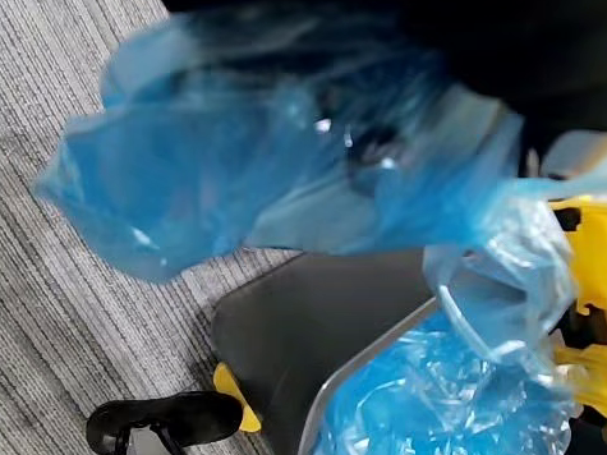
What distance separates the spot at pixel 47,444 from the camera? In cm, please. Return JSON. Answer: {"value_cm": 52.2}
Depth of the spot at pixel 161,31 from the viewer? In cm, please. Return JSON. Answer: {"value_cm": 12.0}
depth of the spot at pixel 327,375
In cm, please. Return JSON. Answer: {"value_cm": 21.1}
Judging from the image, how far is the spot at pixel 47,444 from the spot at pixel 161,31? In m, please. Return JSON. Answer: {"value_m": 0.589}
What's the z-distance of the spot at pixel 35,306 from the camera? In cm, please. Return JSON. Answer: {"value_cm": 51.5}
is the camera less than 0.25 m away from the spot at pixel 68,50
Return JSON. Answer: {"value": false}
